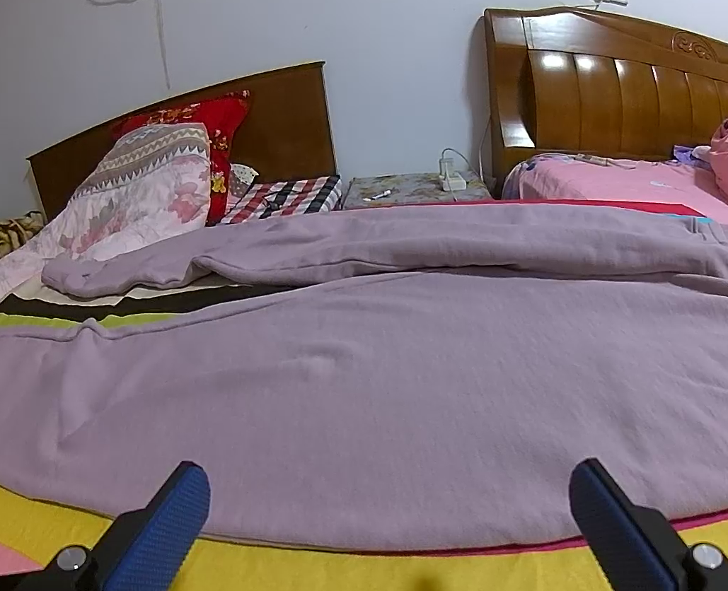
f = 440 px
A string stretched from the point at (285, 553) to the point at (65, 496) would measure 143 mm.
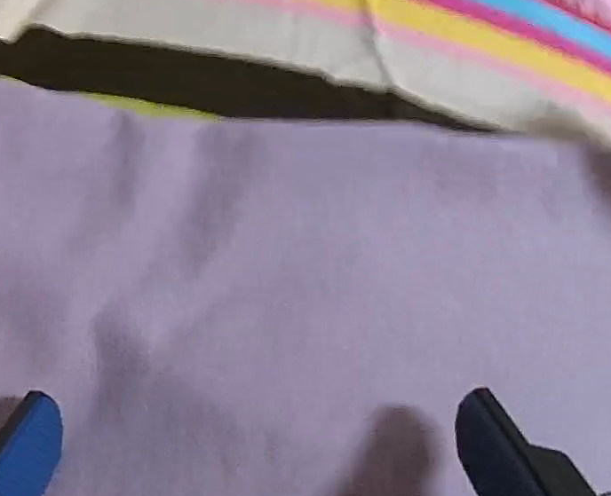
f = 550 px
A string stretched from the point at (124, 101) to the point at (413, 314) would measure 132 mm.
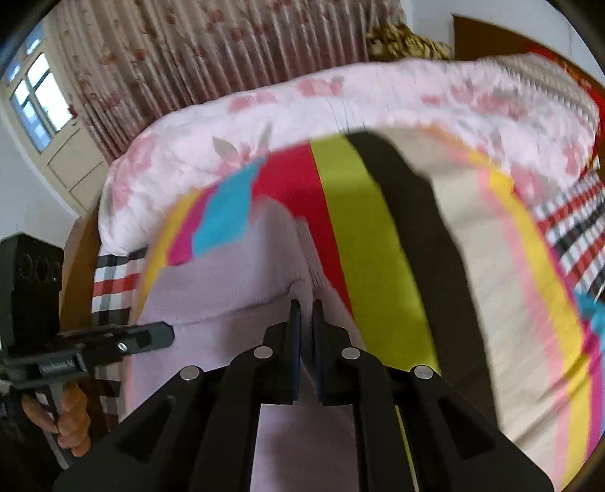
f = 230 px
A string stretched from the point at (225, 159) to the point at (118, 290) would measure 382 mm.
